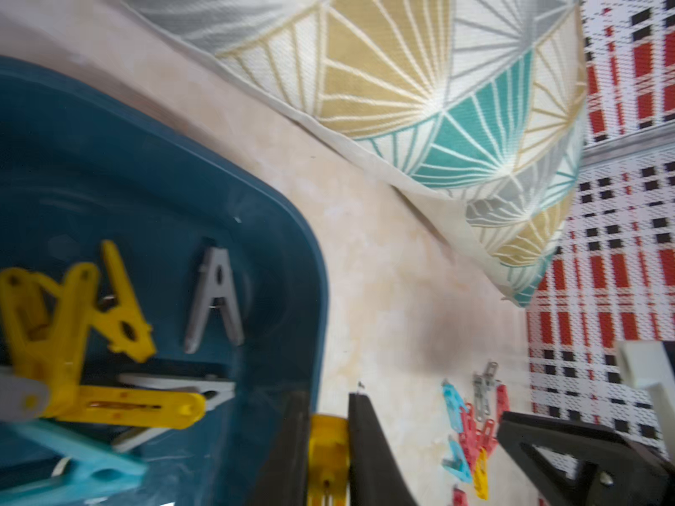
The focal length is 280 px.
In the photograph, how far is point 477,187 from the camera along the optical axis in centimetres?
21.2

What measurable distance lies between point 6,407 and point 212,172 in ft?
0.341

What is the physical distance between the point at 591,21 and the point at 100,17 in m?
0.649

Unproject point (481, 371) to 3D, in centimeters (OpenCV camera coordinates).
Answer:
(21.9, 16.9, 44.5)

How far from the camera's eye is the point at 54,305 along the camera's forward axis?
0.387 feet

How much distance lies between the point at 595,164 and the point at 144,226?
0.910 meters

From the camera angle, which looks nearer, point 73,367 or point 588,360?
point 73,367

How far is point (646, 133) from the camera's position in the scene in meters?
0.618

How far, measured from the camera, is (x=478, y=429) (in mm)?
405

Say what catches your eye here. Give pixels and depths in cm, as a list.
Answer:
- yellow clothespin (328, 451): 6.9 cm

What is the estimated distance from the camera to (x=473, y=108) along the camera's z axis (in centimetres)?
16.5

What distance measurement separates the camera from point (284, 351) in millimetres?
156

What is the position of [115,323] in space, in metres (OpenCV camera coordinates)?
(-0.101, 0.030, 0.126)

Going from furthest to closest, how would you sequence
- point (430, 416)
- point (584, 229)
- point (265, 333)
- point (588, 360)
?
point (584, 229) > point (588, 360) > point (430, 416) > point (265, 333)

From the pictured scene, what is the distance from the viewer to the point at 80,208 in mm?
127

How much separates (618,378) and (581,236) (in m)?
0.284

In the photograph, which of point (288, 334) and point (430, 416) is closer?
point (288, 334)

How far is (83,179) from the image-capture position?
0.406 feet
